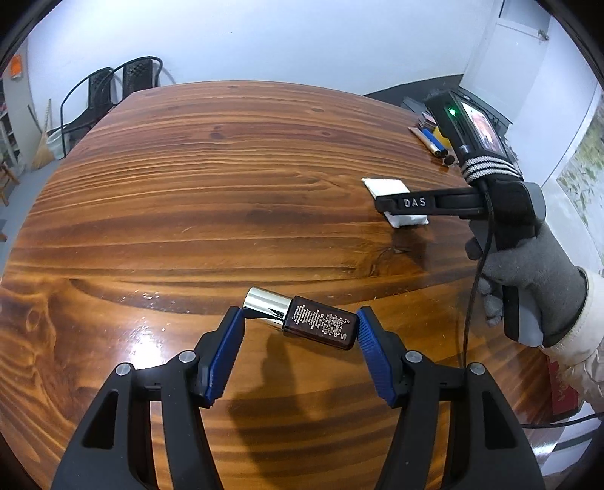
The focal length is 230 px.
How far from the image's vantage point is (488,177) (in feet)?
0.365

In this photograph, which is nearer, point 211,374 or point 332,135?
point 211,374

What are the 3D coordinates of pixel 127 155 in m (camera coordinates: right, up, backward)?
(-0.251, 0.142, -0.249)

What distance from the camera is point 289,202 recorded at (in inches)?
9.36

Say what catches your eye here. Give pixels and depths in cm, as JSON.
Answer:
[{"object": "wooden table", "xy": [227, 189], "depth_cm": 23.4}, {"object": "silver cap", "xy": [268, 306], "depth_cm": 11.4}]

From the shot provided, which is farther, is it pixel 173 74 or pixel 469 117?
pixel 173 74

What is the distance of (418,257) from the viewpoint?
228 millimetres

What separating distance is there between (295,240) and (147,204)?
0.163 metres

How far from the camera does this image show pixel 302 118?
0.370 m

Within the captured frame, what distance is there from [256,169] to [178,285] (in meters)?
0.165

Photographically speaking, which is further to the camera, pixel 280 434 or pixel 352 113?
pixel 352 113

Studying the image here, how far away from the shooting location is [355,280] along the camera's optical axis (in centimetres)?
19.7

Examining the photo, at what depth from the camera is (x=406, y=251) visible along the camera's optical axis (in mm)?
229

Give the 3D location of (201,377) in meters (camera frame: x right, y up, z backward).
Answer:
(-0.034, -0.044, -0.067)

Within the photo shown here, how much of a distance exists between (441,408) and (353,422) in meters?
0.086

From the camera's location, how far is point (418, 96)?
1449 millimetres

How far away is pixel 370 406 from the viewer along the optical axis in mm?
137

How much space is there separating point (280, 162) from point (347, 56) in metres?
1.679
